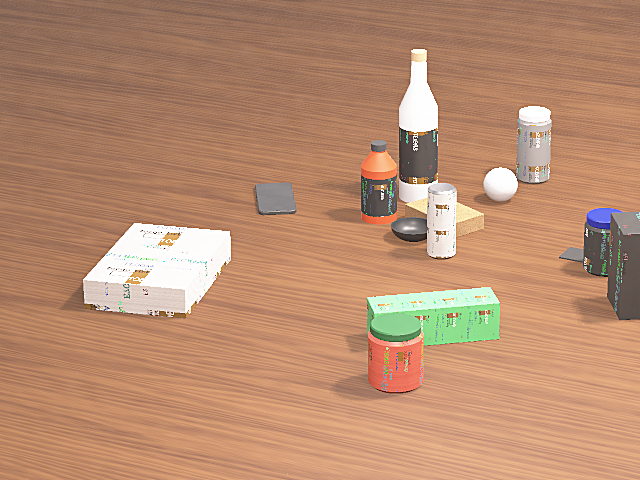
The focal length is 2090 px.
Give me the depth of the jar located at (533, 145). [m] Roughly is fine. Answer: about 4.2 m
Tell me the distance between the camera and the bowl located at (410, 229). [m] Roughly is fine. Answer: about 4.0 m
What is the depth value of the phone located at (275, 199) (m)? Roughly is fine. Answer: about 4.1 m
Tell me how far into the scene the spot at pixel (483, 222) sits, measured from the camera. [m] Roughly is fine. Answer: about 4.0 m
Find the depth of the spot at pixel (386, 373). [m] Roughly is fine. Answer: about 3.3 m
Camera distance of the box located at (157, 270) (m)? Roughly is fine. Answer: about 3.7 m
Depth estimate for the spot at pixel (336, 325), please. [m] Roughly is fine. Answer: about 3.6 m
